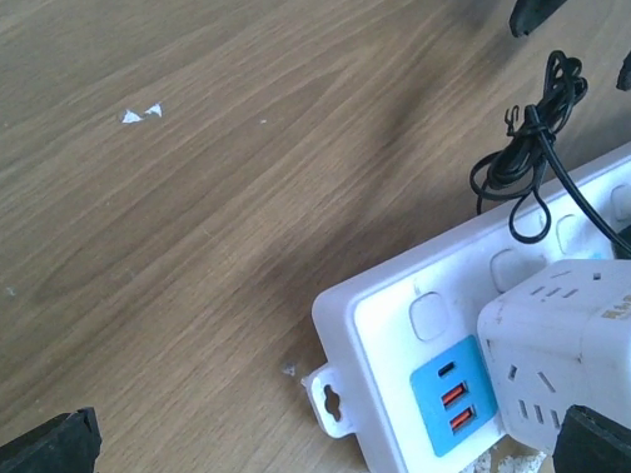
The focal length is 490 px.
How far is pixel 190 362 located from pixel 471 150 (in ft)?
0.567

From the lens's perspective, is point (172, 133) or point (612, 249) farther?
point (612, 249)

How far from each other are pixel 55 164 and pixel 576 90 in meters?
0.195

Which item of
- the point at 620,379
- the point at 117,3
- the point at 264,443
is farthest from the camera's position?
the point at 117,3

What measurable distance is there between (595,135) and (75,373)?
303 mm

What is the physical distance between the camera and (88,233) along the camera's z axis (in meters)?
0.174

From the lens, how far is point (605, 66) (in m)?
0.318

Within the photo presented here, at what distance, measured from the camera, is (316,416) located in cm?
17.9

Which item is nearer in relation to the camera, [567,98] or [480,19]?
[567,98]

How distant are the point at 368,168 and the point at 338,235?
1.46 inches

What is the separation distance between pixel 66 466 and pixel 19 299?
0.317 feet

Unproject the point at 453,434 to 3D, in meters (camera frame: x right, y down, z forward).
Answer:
(0.050, 0.071, 0.171)

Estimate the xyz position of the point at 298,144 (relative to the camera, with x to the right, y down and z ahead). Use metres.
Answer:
(-0.007, -0.040, 0.216)

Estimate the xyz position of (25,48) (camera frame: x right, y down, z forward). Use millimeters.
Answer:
(-106, -68, 183)

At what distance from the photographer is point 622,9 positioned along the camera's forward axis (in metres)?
0.343

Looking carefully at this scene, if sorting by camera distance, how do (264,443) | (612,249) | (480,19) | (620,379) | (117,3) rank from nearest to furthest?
(620,379)
(264,443)
(117,3)
(612,249)
(480,19)

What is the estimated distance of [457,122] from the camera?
256 mm

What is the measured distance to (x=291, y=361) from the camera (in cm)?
19.0

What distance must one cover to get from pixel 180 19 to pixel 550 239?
180mm

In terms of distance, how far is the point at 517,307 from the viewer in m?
0.164

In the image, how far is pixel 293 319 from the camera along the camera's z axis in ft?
0.638

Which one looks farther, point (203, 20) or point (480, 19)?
point (480, 19)

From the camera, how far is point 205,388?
175 millimetres
